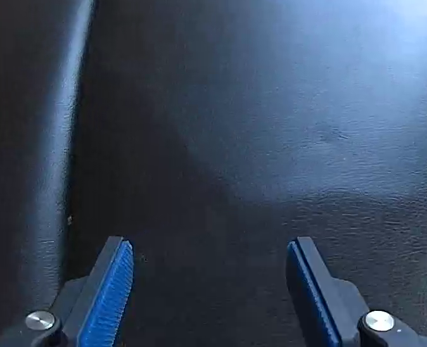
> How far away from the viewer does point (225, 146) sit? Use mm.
215 millimeters
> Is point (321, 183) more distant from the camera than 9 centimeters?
yes
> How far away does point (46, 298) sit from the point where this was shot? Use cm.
17.3 centimeters
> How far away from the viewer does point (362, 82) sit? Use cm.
23.5 centimeters
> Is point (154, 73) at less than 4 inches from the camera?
no
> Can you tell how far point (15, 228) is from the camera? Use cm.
19.4 centimeters
